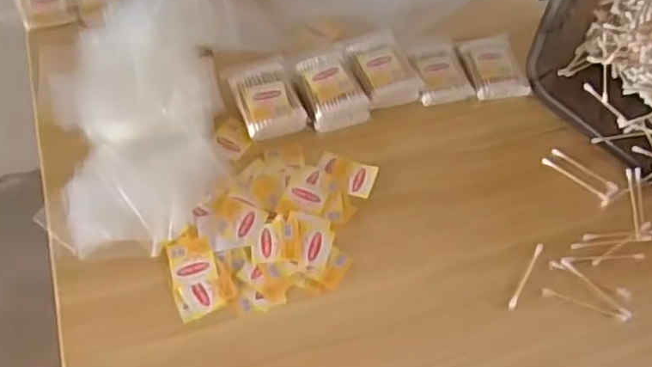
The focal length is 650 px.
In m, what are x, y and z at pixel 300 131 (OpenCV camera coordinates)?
(-0.026, -0.052, 0.651)

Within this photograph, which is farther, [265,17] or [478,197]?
[265,17]

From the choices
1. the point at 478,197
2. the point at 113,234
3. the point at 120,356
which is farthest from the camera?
the point at 478,197

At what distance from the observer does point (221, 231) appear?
592mm

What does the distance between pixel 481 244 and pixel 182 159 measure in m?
0.293

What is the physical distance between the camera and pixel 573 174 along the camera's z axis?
0.658 meters

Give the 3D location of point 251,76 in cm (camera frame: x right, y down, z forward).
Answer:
(-7.6, -10.8, 66.5)

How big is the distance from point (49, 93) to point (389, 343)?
0.399m

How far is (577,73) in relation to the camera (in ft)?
2.334

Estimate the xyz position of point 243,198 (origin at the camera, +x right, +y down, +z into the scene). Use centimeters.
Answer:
(-7.7, 1.5, 61.1)

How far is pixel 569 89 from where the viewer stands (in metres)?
0.710

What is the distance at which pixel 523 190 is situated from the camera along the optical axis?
25.69 inches

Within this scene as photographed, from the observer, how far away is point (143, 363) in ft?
1.734

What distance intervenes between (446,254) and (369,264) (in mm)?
71

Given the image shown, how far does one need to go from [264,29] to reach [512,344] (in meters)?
0.422

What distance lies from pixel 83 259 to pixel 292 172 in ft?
0.682

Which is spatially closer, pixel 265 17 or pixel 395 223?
pixel 395 223

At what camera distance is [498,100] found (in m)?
0.703

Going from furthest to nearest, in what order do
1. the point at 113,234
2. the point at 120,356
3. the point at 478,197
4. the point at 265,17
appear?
the point at 265,17
the point at 478,197
the point at 113,234
the point at 120,356

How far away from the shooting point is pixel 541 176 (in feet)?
2.165

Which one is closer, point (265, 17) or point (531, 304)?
point (531, 304)

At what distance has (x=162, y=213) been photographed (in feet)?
1.940

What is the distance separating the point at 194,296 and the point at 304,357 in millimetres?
108
